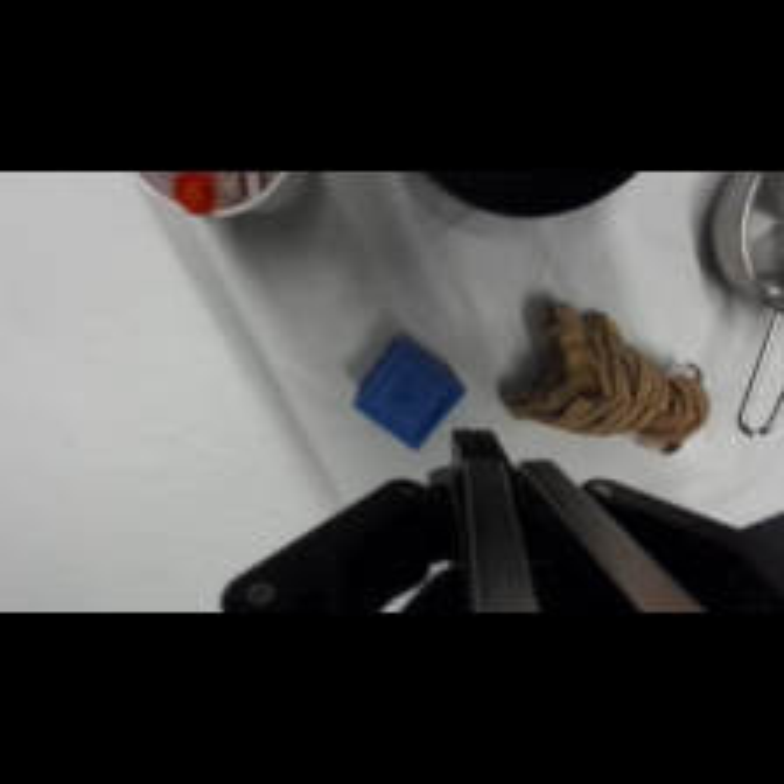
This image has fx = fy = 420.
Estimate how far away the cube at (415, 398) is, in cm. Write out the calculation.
True size ≈ 5.9 cm
Edges: (372, 365), (442, 418)
Size in the image = √((442 - 372)² + (418 - 365)²) = 88 px
Distance = focal length × true size / size in the image = 420 × 5.9 / 88 = 28.2 cm
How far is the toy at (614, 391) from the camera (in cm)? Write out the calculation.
True size ≈ 6.1 cm
Edges: (601, 435), (628, 345)
Size in the image = √((628 - 601)² + (435 - 345)²) = 94 px
Distance = focal length × true size / size in the image = 420 × 6.1 / 94 = 27.3 cm
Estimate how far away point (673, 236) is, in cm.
30.7
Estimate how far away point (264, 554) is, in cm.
37.1
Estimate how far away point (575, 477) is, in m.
0.356
